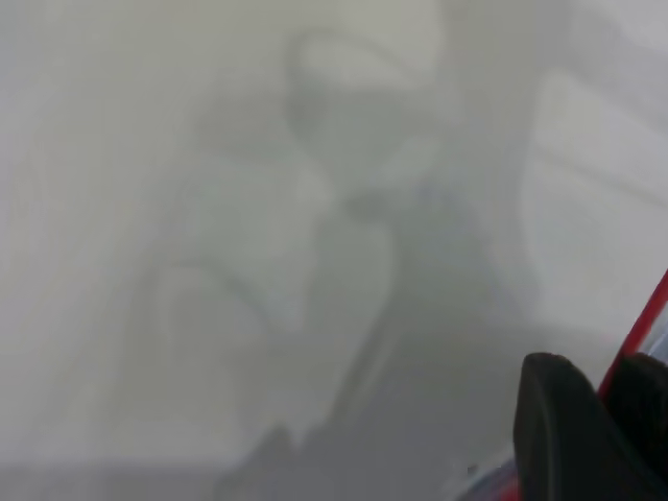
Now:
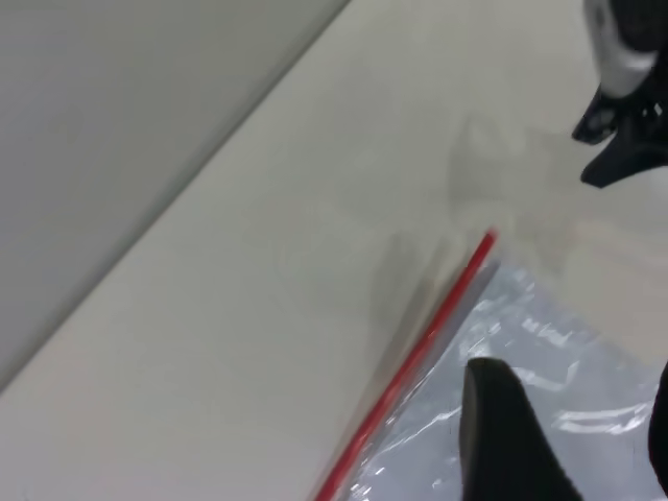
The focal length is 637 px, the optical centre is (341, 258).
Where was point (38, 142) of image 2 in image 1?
out of view
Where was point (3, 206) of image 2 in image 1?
out of view
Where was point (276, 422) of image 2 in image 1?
out of view
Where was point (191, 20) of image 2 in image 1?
out of view
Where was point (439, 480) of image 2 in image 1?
out of view
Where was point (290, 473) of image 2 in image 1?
out of view
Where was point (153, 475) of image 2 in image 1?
out of view
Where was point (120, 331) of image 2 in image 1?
out of view
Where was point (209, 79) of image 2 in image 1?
out of view
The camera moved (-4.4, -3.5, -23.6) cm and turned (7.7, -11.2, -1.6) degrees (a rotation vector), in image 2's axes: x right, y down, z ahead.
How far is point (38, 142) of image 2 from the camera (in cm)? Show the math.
Match in image 1: out of view, so can't triangulate
Depth by eye: about 39.4 cm
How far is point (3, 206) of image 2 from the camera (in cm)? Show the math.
Match in image 1: out of view, so can't triangulate
Depth by eye: about 39.8 cm
